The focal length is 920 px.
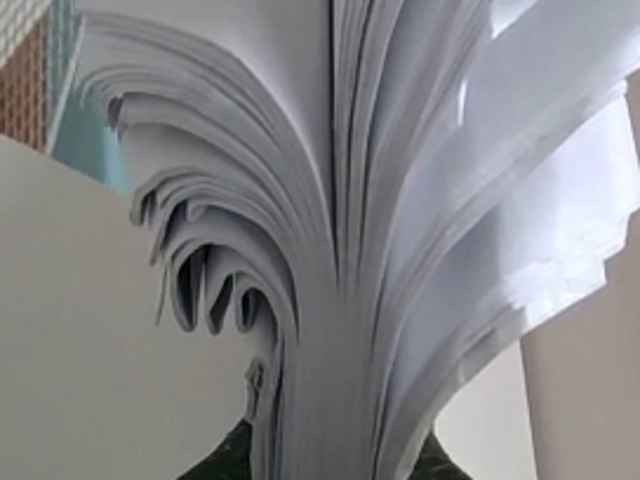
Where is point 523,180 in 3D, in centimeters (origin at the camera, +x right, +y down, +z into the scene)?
(1.9, -0.6, 8.5)

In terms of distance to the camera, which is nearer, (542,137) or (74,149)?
(542,137)

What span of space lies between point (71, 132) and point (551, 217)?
433mm

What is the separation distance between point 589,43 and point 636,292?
74.0 centimetres

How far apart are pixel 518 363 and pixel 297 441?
78.8 cm

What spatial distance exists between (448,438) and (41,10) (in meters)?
0.444

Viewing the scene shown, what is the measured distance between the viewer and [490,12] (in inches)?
3.22

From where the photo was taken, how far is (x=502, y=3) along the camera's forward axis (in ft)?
0.275

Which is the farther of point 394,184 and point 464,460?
point 464,460

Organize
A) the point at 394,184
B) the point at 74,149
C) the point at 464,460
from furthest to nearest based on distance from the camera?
the point at 464,460 > the point at 74,149 > the point at 394,184

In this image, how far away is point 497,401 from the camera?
80.5cm

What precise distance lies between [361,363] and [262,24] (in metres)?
0.032

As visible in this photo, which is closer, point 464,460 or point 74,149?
point 74,149

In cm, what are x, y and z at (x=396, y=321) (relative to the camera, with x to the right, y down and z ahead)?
(0.7, 0.7, 8.1)

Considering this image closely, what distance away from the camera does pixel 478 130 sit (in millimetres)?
83

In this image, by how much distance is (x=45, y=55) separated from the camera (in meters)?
0.544

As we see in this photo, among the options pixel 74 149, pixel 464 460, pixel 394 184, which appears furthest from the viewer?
pixel 464 460

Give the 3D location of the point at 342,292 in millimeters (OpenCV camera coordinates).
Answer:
(2, 5, 82)

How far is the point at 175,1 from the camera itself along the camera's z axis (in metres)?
0.088

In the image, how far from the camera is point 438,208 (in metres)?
0.081

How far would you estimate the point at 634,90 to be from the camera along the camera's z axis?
833mm

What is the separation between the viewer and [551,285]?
0.282 feet

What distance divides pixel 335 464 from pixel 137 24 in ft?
0.148
